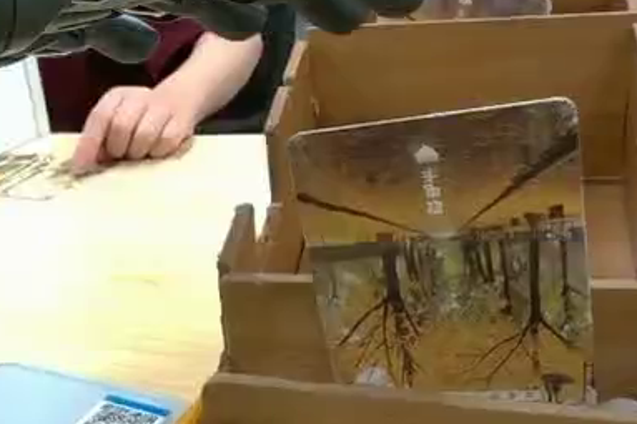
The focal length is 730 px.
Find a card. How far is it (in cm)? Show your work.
Position in the image: (439, 198)
Endpoints: (315, 281), (584, 248)
Size in pixels = √((584 - 315)² + (281 - 248)²) = 271 px
Physical size ≈ 5.1 cm
Distance = focal length × physical size / size in pixels = 730 × 5.1 / 271 = 13.7 cm
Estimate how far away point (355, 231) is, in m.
0.14
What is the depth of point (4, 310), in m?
0.37
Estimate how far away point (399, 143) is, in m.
0.13
